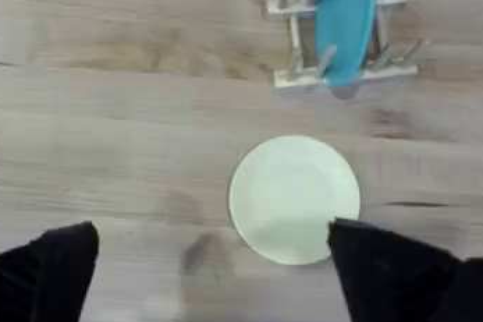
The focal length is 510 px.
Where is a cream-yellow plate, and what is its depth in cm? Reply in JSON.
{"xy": [294, 190], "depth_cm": 45.1}
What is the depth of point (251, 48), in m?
0.47
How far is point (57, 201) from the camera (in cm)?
46.3
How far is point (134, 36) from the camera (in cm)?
47.8
